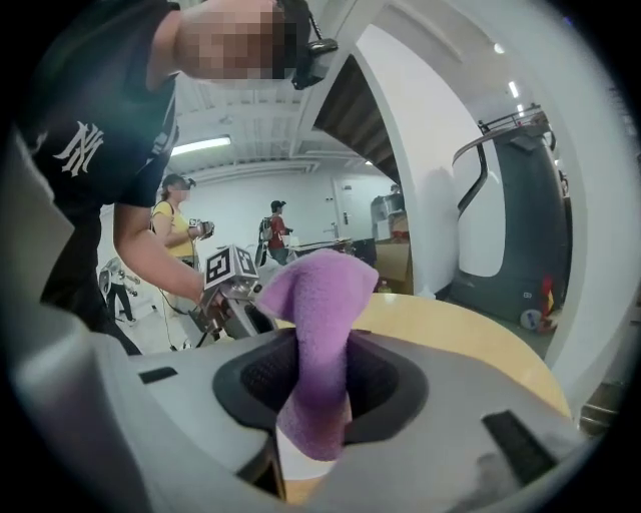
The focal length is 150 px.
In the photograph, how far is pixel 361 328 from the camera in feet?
0.86

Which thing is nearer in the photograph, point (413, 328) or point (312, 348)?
point (312, 348)

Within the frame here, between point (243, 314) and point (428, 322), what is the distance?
313 millimetres

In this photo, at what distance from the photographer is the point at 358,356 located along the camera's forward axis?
7.9 cm

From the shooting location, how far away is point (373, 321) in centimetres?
27.6

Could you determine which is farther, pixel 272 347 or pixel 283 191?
pixel 283 191

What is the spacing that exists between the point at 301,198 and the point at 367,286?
2.66m

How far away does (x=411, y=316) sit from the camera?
26.1cm

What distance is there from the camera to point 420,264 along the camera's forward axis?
763 millimetres

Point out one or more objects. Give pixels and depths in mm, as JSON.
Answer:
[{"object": "cloth", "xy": [322, 341], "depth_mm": 86}]

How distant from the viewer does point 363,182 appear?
8.532 feet

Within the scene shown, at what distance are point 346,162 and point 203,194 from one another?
9.005 ft

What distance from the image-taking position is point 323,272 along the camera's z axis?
0.10 m

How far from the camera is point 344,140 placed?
5.639 feet

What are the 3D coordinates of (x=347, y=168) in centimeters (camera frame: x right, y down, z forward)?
(50.2, -156.3, 256.7)

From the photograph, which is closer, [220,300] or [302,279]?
[302,279]

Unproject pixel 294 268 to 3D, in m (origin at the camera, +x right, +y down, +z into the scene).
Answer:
(-0.018, 0.010, 0.106)

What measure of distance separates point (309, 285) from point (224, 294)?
0.18 metres
